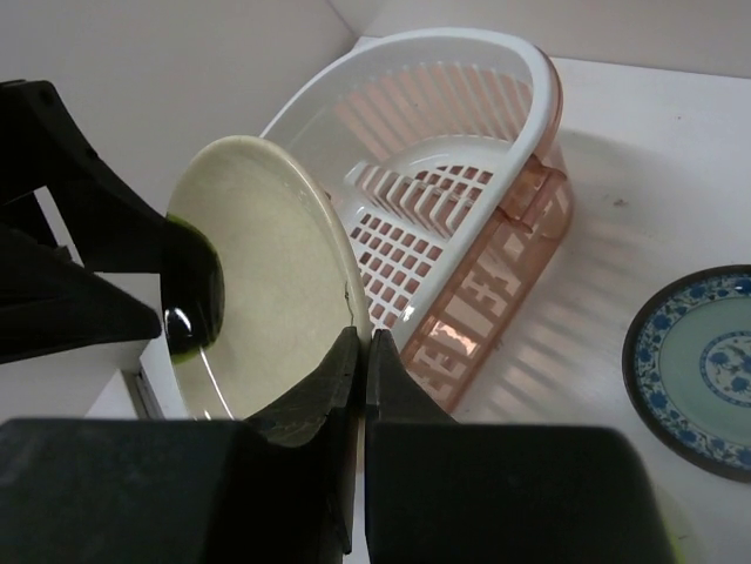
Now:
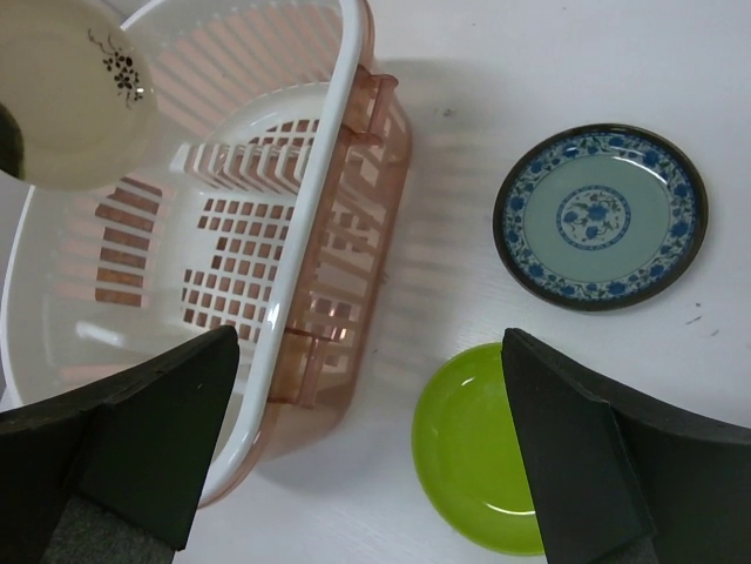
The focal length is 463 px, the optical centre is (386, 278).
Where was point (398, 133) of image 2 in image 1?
[558, 213]
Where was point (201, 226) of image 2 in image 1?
[353, 235]
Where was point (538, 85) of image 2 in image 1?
[731, 202]
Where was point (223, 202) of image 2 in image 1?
[378, 221]
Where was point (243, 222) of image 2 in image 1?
[389, 245]
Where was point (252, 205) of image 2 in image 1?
[402, 232]
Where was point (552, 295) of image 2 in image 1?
[666, 434]
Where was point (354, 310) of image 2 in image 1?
[459, 368]
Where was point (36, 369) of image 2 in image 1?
hidden
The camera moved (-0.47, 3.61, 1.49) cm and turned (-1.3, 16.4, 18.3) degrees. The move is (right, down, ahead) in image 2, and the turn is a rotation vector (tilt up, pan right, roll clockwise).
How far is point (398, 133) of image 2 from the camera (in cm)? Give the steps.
In image 1: (558, 213)
Lens distortion: small
Without the rotation = (558, 213) rotated by (1.3, -16.4, -18.3) degrees = (392, 178)
Shift in y = 178 − 133 = 45 px
Pixels from centre = 178 − 278 = -100 px
Depth = (focal length × move down − pixels from centre × move ahead) ÷ shift = (463 × 3.61 − (-100) × 1.49) ÷ 45 = (1671.43 − (-149)) ÷ 45 = 1820.43 ÷ 45 = 40.5 cm
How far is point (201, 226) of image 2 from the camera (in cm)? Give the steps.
In image 1: (353, 235)
Lens distortion: small
Without the rotation = (353, 235) rotated by (1.3, -16.4, -18.3) degrees = (200, 257)
Shift in y = 257 − 226 = 31 px
Pixels from centre = 257 − 278 = -21 px
Depth = (focal length × move down − pixels from centre × move ahead) ÷ shift = (463 × 3.61 − (-21) × 1.49) ÷ 31 = (1671.43 − (-31.29)) ÷ 31 = 1702.72 ÷ 31 = 54.9 cm
